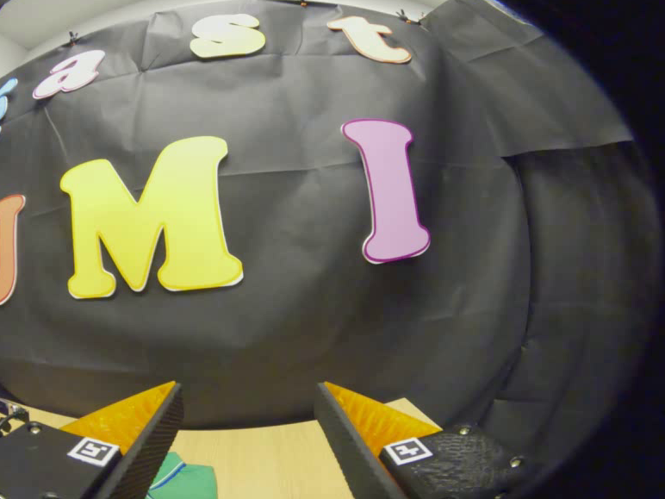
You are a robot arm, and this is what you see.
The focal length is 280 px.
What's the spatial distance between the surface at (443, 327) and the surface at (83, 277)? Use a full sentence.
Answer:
Taking depth into account, the surface at (443, 327) and the surface at (83, 277) are 78.9 cm apart.
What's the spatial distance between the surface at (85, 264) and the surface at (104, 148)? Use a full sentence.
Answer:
Taking depth into account, the surface at (85, 264) and the surface at (104, 148) are 30.9 cm apart.
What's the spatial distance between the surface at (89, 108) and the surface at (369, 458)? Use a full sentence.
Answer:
Taking depth into account, the surface at (89, 108) and the surface at (369, 458) are 87.3 cm apart.
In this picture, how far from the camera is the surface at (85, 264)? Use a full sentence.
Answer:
The surface at (85, 264) sits 37.1 cm from the camera.
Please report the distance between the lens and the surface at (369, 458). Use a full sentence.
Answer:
The surface at (369, 458) is at a depth of 6.8 cm.
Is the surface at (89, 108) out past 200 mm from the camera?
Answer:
Yep
